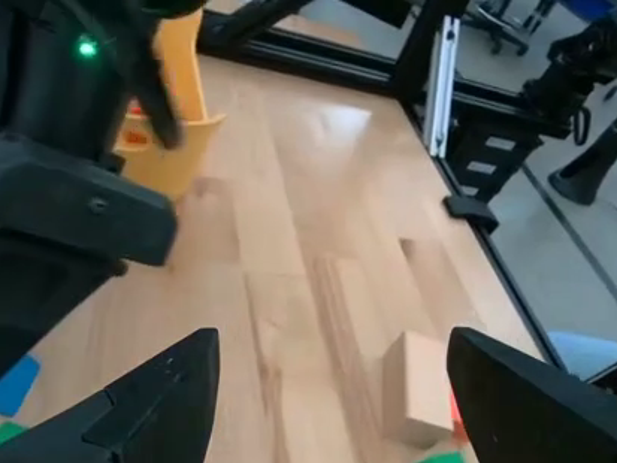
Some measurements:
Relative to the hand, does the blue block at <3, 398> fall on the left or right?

It's left for the blue block at <3, 398>.

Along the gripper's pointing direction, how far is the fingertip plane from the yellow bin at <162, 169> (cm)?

20.4 centimetres more.

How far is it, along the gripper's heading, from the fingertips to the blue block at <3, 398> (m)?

About 0.095 metres.

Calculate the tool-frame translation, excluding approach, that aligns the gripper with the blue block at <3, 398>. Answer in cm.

The sideways and vertical offset from the gripper's axis to the blue block at <3, 398> is 14.4 centimetres left and 7.6 centimetres down.

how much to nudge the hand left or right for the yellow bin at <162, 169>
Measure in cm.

Roughly 8.8 centimetres left for the yellow bin at <162, 169>.

